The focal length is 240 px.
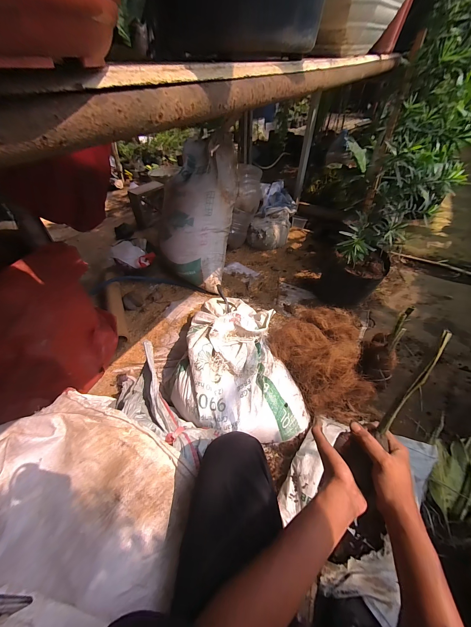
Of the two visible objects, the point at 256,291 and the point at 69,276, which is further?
the point at 256,291

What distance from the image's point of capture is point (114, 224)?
5.170 ft

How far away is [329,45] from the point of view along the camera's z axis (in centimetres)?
43.8

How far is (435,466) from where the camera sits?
677 mm

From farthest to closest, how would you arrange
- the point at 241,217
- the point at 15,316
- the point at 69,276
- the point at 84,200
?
the point at 241,217, the point at 84,200, the point at 69,276, the point at 15,316

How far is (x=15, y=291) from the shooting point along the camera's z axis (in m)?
0.651

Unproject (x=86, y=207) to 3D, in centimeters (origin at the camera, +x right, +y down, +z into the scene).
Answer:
(-63.6, -45.2, 103.1)

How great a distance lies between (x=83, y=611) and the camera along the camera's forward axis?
1.162ft

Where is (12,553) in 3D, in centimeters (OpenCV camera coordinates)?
(-36.1, 38.9, 39.0)

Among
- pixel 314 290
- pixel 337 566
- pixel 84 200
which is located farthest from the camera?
pixel 314 290

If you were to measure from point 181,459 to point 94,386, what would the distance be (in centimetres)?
55.1

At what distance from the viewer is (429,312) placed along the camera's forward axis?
1070 mm

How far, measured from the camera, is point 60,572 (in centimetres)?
37.6

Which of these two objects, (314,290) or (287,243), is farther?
(287,243)

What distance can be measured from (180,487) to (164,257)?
1085 millimetres

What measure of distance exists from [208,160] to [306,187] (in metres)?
1.061

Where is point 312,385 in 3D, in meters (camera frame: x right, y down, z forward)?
(0.244, 0.227, 0.763)

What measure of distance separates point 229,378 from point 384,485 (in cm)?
49.0

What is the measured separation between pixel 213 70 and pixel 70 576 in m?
0.673

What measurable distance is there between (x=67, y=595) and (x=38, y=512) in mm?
139

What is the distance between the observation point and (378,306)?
116.0cm

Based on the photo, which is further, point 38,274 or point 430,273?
point 430,273

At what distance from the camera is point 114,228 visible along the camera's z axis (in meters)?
1.561
